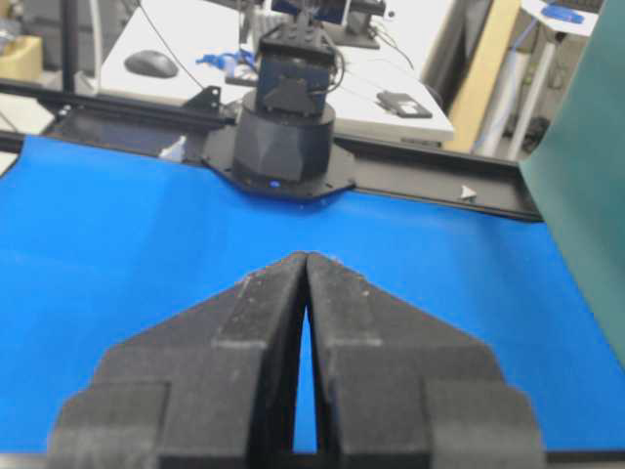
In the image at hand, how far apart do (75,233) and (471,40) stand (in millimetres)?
2315

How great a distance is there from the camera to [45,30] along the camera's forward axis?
305.5 centimetres

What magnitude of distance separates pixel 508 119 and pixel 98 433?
301.7cm

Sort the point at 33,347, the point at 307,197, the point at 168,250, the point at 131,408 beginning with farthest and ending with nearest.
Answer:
1. the point at 307,197
2. the point at 168,250
3. the point at 33,347
4. the point at 131,408

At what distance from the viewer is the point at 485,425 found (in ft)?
0.256

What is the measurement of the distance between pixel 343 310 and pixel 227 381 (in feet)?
0.105

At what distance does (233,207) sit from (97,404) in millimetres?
676

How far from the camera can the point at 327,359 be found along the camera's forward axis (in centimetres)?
9.3

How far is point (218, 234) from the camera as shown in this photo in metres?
0.695

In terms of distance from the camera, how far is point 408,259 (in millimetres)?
718

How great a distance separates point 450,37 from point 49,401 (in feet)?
8.159

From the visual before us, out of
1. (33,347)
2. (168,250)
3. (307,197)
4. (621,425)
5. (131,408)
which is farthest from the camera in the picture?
(307,197)

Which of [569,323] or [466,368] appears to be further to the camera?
[569,323]

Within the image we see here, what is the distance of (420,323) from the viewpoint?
99 millimetres

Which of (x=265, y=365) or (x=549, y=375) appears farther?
(x=549, y=375)

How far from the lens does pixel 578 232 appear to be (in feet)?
2.512

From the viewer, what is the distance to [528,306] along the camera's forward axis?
683 millimetres

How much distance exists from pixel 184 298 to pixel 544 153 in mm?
591

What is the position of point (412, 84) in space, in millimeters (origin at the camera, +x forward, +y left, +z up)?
(1425, -232, 355)

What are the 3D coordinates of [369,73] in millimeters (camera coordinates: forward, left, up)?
(1424, -135, 379)

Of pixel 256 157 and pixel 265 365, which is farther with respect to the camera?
pixel 256 157

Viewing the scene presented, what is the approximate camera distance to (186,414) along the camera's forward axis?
78 millimetres

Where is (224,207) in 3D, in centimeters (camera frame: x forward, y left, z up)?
(74.4, 10.0, 4.1)
